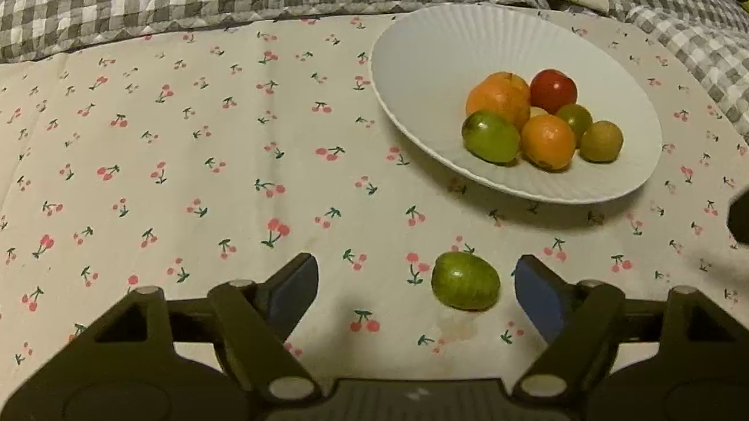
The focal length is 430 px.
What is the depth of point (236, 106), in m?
0.28
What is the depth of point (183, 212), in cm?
21.6
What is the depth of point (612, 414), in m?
0.05
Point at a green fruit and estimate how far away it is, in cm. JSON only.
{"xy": [466, 281], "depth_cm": 19.6}
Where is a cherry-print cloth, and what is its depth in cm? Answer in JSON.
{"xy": [181, 162], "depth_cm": 23.9}
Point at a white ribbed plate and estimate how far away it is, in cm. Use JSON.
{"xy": [437, 53], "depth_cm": 32.2}
